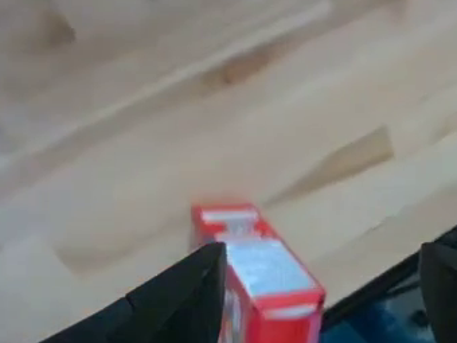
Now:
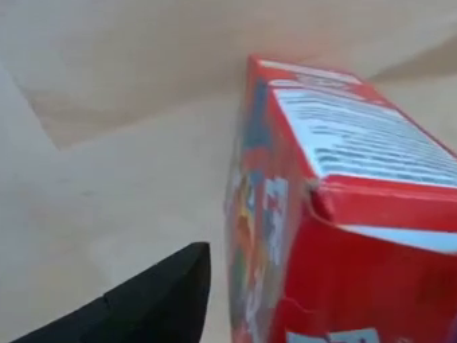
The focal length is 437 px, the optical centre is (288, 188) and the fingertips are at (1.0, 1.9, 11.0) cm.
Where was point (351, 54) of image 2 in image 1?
[252, 190]
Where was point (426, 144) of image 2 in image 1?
[294, 265]
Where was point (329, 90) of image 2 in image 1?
[244, 233]
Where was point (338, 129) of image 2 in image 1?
[254, 270]
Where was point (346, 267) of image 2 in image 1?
[271, 330]
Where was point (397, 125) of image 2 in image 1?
[278, 256]
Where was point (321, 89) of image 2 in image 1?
[241, 234]
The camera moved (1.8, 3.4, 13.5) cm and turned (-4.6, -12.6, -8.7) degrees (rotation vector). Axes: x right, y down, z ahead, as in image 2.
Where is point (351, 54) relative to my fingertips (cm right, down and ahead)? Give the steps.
In image 1: (252, 190)
Lens distortion: small
With the camera's turn undone = (252, 190) rotated by (4.6, 12.6, 8.7) degrees = (351, 157)
Parallax in y = 157 − 54 = 103 px
Pixels from centre = 157 − 188 = -31 px
Depth = (focal length × move down − pixels from centre × move ahead) ÷ parallax = (437 × 3.4 − (-31) × 13.5) ÷ 103 = (1485.8 − (-418.5)) ÷ 103 = 1904.3 ÷ 103 = 18.5 cm
Right of the camera = (x − centre x) × depth ÷ focal length = (351 − 288) × 18.5 ÷ 437 = 2.7 cm
Down from the camera = (y − centre y) × depth ÷ focal length = (54 − 188) × 18.5 ÷ 437 = -5.7 cm
Offset = (right, down, depth) − fingertips = (2.7, -5.7, 18.5) − (1.0, 1.9, 11.0) = (1.7, -7.6, 7.5) cm
Between the fingers? no
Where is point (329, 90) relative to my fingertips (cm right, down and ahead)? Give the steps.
In image 1: (244, 233)
Lens distortion: small
With the camera's turn undone = (244, 233) rotated by (4.6, 12.6, 8.7) degrees = (337, 198)
Parallax in y = 198 − 90 = 108 px
Pixels from centre = 198 − 188 = 10 px
Depth = (focal length × move down − pixels from centre × move ahead) ÷ parallax = (437 × 3.4 − 10 × 13.5) ÷ 108 = (1485.8 − 135) ÷ 108 = 1350.8 ÷ 108 = 12.5 cm
Right of the camera = (x − centre x) × depth ÷ focal length = (329 − 288) × 12.5 ÷ 437 = 1.2 cm
Down from the camera = (y − centre y) × depth ÷ focal length = (90 − 188) × 12.5 ÷ 437 = -2.8 cm
Offset = (right, down, depth) − fingertips = (1.2, -2.8, 12.5) − (1.0, 1.9, 11.0) = (0.2, -4.7, 1.5) cm
Between the fingers? no
